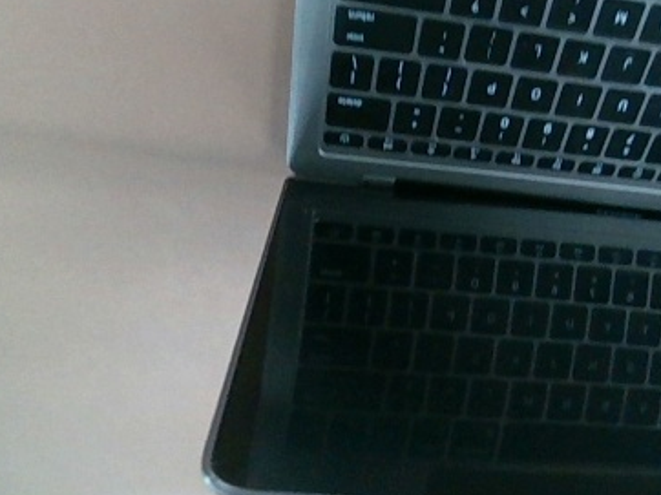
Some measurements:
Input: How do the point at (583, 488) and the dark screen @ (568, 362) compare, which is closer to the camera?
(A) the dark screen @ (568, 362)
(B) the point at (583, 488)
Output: B
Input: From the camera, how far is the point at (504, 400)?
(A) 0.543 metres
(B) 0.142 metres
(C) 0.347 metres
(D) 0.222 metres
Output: D
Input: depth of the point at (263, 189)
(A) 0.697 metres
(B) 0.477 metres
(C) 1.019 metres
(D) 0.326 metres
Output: D
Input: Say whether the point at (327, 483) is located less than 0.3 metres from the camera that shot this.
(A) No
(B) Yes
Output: B
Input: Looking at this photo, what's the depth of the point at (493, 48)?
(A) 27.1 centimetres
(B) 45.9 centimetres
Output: A
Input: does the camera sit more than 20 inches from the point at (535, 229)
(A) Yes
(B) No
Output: B
